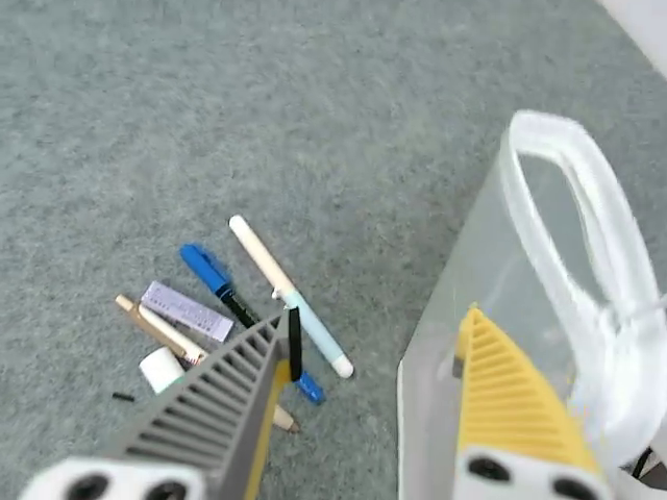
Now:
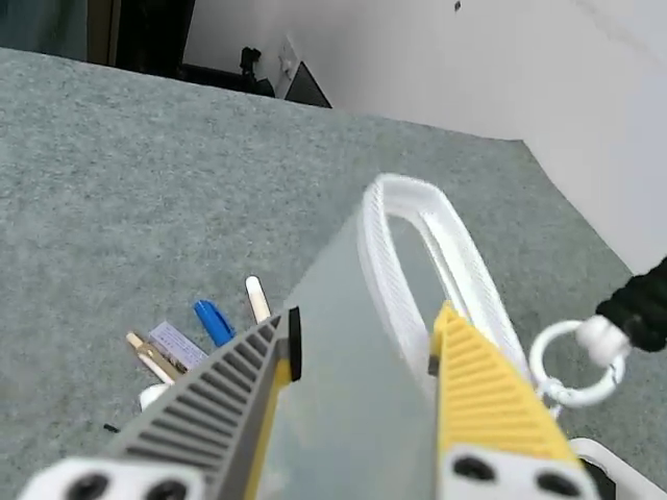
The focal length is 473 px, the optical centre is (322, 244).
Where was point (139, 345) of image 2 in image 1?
[130, 307]
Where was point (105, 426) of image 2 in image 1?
[115, 395]
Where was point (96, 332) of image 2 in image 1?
[85, 301]
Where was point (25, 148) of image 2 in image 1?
out of view
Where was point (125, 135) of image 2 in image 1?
[62, 49]
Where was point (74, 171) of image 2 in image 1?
[16, 113]
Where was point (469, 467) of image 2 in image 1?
on the gripper
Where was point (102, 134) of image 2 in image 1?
[36, 54]
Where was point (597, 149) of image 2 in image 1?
out of view
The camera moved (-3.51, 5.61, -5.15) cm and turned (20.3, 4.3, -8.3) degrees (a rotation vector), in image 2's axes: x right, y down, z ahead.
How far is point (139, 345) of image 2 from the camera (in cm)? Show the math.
Same point in image 1: (130, 307)
Lens distortion: small
Corrected for the turn = (130, 307) rotated by (-20.3, -4.3, 8.3) degrees = (41, 462)
Shift in y = 462 - 345 = 117 px
Pixels from centre = 462 - 244 = 218 px
Depth = (focal length * move down - pixels from centre * move ahead) / shift = (473 * 5.61 - 218 * (-5.15)) / 117 = (2653.53 - (-1122.7)) / 117 = 3776.23 / 117 = 32.3 cm
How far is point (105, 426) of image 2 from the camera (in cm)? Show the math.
Same point in image 1: (115, 395)
Lens distortion: small
Corrected for the turn = (115, 395) rotated by (-20.3, -4.3, 8.3) degrees = (-15, 579)
Shift in y = 579 - 426 = 153 px
Pixels from centre = 579 - 244 = 335 px
Depth = (focal length * move down - pixels from centre * move ahead) / shift = (473 * 5.61 - 335 * (-5.15)) / 153 = (2653.53 - (-1725.25)) / 153 = 4378.78 / 153 = 28.6 cm
